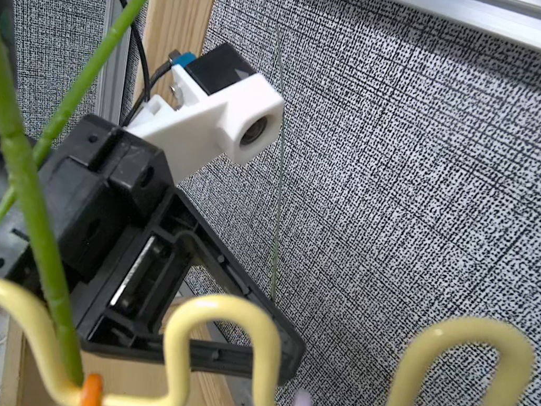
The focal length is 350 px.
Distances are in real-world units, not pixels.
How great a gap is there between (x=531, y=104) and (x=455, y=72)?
61mm

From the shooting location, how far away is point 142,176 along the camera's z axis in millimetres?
128

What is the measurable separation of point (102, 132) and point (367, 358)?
0.350 m

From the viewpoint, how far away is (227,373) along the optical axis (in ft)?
0.410

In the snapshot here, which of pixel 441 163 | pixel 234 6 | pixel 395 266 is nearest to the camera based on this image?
pixel 441 163

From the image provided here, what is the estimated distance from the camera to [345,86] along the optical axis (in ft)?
1.286

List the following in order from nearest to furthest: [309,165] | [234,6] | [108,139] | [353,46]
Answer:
[108,139] < [353,46] < [309,165] < [234,6]

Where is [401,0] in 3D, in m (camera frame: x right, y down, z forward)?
(0.103, -0.151, 0.311)

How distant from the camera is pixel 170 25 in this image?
10.97 inches

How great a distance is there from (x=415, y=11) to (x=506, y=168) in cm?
15.0

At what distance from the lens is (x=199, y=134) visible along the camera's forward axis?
170 millimetres

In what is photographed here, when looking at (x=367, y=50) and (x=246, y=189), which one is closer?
(x=367, y=50)

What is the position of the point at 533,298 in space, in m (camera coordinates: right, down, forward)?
(0.196, 0.069, 0.280)

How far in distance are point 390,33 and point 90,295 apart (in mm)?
343

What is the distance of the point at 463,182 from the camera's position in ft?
1.028

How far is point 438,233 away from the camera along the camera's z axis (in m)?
0.327

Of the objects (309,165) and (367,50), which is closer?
(367,50)

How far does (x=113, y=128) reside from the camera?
0.131 metres

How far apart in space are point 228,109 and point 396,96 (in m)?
0.235

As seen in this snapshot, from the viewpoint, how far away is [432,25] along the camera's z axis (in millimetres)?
329

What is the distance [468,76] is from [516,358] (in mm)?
291

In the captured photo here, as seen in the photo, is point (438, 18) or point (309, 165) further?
point (309, 165)

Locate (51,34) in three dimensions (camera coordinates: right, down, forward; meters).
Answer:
(-0.409, -0.290, 0.645)
